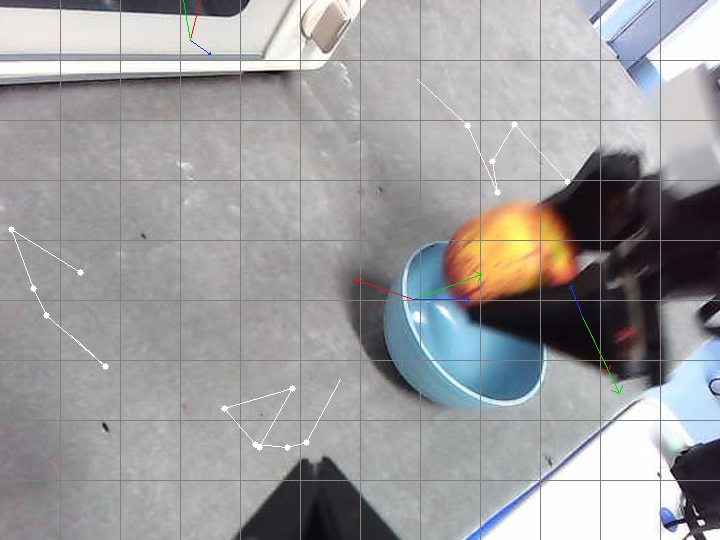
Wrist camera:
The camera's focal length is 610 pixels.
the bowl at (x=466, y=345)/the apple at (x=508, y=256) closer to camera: The apple.
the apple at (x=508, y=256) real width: 1.9 in.
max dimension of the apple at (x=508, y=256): 2.7 in.
